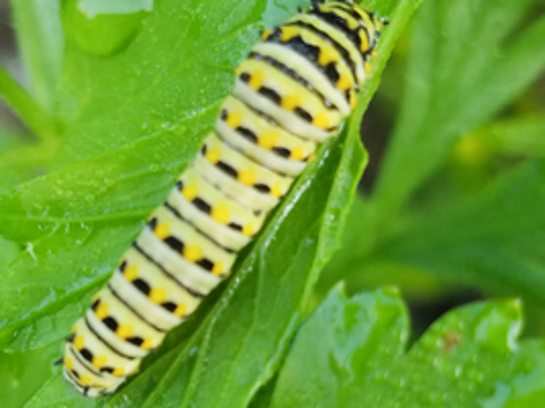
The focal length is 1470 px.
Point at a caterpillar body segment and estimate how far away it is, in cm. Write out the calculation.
Location: (225, 190)
Edge pixels: (78, 390), (360, 7)
Span in the image = √((360 − 78)² + (390 − 7)²) = 476 px
Physical span ≈ 2.8 cm
Distance = focal length × physical span / span in the image = 1470 × 2.8 / 476 = 8.6 cm
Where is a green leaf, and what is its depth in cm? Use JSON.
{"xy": [205, 355], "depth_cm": 8.9}
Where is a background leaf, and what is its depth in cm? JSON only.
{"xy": [478, 33], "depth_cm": 11.6}
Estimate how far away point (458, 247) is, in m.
0.121
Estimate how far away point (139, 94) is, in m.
0.093
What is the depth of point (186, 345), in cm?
9.1
